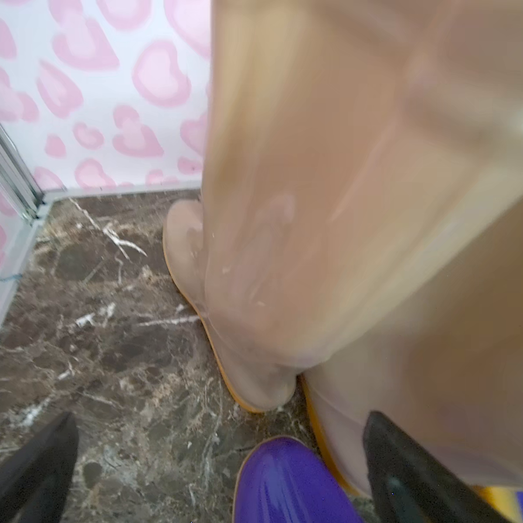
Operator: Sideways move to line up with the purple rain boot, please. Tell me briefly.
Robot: About 4.5 cm to the right.
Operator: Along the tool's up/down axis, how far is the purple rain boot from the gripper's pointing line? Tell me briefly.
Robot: That's 12.1 cm down, gripper frame.
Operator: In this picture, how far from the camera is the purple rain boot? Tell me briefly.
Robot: About 19.0 cm.
